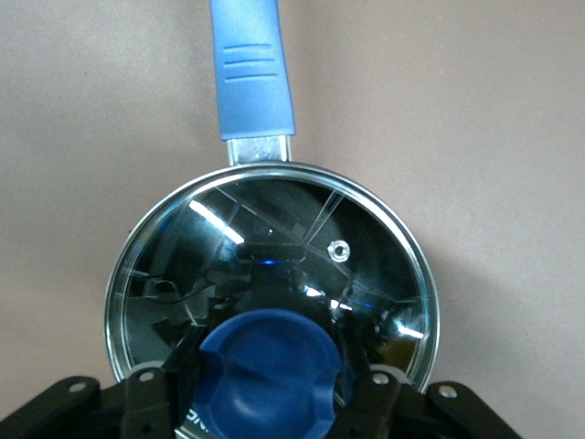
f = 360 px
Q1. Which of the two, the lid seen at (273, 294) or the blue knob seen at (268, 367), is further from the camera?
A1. The lid

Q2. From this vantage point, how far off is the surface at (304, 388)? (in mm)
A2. Roughly 141 mm

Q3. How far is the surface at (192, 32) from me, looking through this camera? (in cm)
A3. Roughly 24.0 cm

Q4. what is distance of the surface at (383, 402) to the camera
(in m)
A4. Roughly 0.101 m

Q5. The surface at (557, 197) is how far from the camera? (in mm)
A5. Roughly 261 mm

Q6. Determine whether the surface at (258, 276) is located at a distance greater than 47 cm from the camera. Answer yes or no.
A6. No

